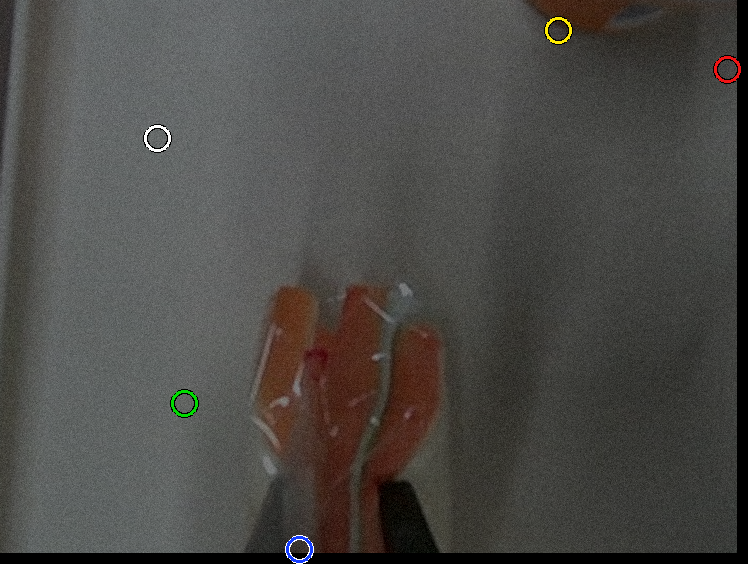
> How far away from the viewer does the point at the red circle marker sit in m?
Somewhere near 0.189m.
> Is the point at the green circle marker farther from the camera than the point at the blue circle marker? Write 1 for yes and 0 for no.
1
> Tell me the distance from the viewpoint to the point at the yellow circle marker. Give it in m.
Somewhere near 0.189m.
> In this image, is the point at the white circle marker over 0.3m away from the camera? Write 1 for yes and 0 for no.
0
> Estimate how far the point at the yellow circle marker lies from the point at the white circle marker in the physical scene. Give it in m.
The distance is about 0.101m.
